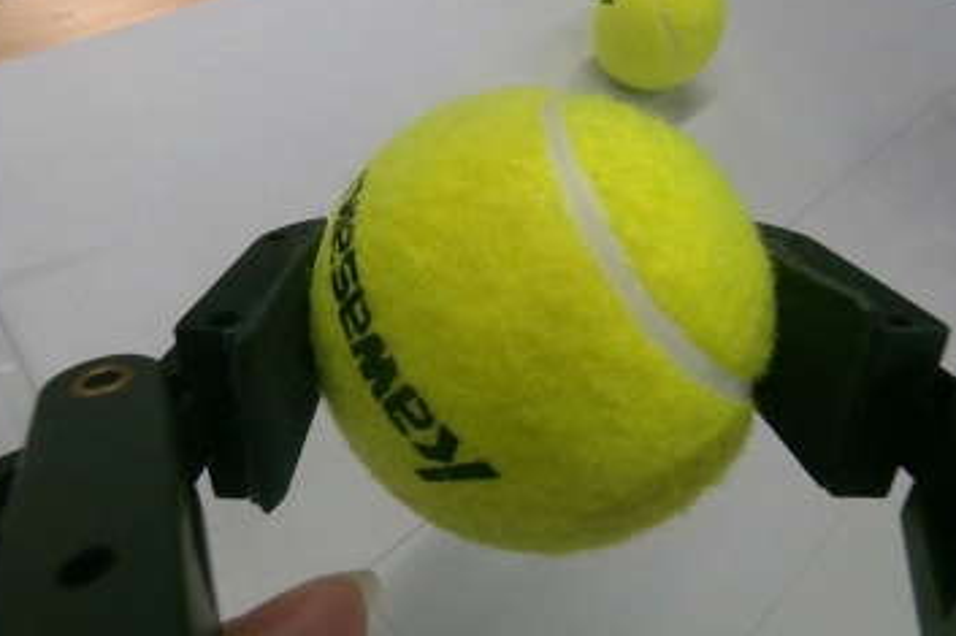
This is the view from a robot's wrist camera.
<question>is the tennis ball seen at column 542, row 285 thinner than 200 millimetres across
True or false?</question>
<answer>true</answer>
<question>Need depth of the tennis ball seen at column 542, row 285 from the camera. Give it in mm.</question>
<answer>69 millimetres</answer>
